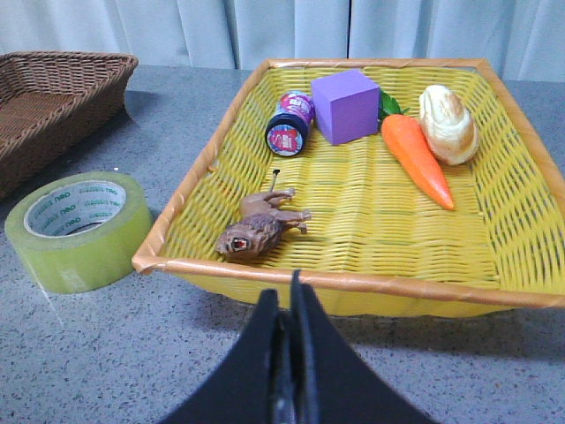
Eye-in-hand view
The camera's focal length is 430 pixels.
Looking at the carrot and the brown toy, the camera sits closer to the brown toy.
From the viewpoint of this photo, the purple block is 47.5 centimeters away.
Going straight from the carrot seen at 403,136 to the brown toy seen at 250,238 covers 21.4 centimeters.
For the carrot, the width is 3.0 centimeters.
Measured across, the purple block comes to 7.6 centimeters.
